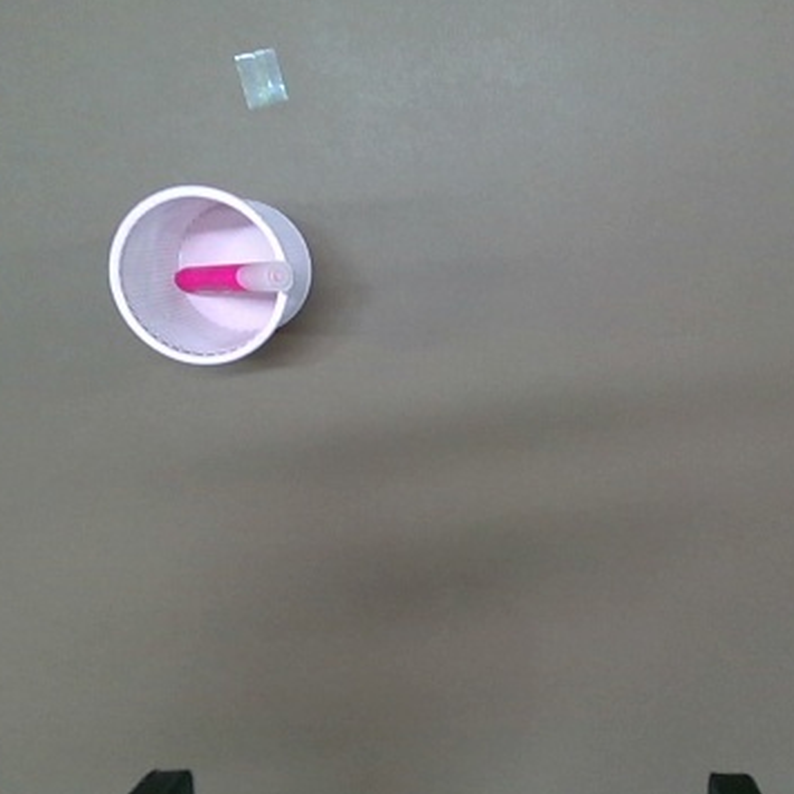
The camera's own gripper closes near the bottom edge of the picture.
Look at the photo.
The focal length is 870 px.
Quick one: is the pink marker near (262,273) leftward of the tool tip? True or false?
true
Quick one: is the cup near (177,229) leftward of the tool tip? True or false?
true
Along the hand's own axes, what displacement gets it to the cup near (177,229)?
left by 18.3 centimetres, up by 16.7 centimetres and forward by 35.3 centimetres
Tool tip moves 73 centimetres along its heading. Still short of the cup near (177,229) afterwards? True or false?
false
